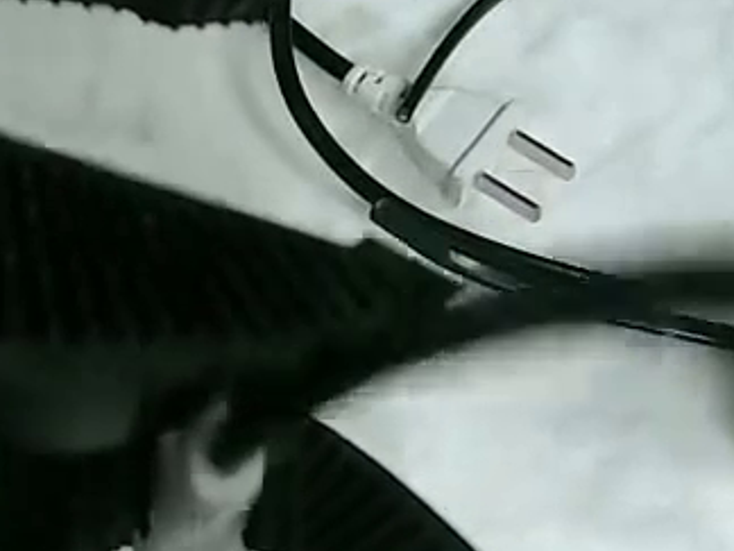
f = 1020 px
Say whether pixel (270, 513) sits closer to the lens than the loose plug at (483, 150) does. Yes
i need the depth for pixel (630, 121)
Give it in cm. 24.1 cm
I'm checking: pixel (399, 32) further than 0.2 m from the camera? Yes
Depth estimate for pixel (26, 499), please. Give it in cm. 10.8 cm
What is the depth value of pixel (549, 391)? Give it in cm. 21.2 cm
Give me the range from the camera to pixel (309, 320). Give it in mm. 94 mm
